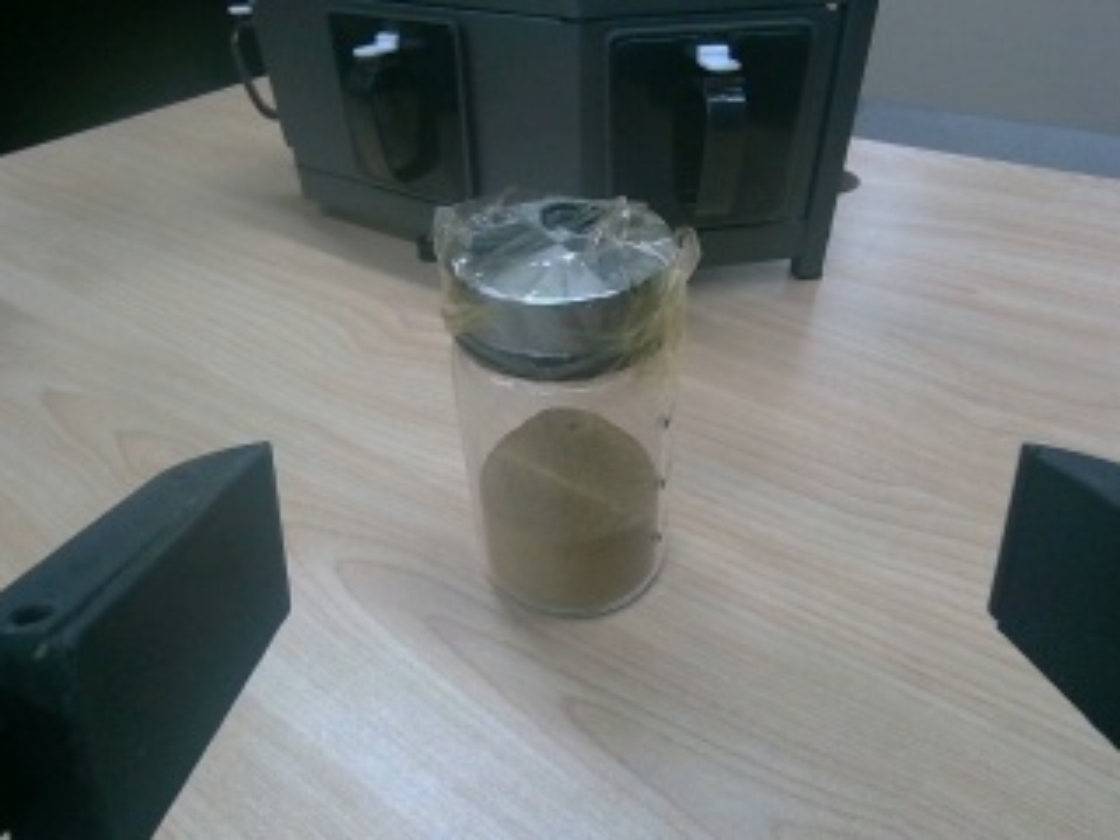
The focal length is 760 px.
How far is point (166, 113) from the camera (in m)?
0.752
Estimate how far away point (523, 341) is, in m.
0.182
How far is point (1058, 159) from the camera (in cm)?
132.9
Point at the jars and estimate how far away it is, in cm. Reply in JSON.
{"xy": [572, 491], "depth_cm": 21.1}
